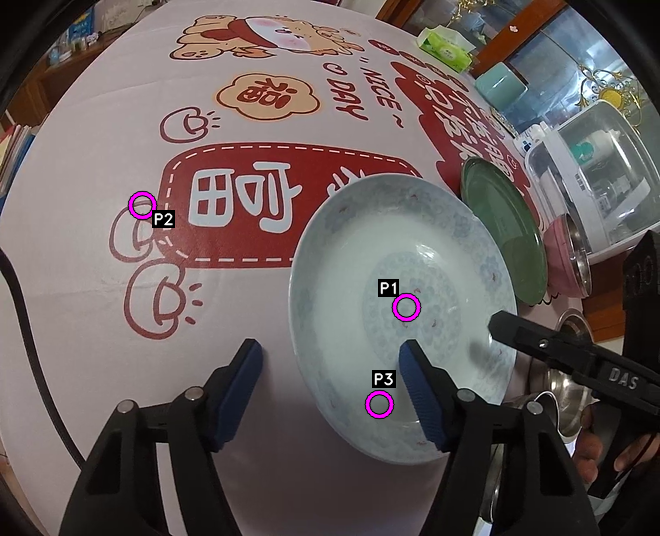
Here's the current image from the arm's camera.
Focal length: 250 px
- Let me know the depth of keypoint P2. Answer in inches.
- Roughly 4.7 inches from the viewpoint.
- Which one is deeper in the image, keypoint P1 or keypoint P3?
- Keypoint P1, by depth.
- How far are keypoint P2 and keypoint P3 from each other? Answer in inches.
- It comes to 7.3 inches.
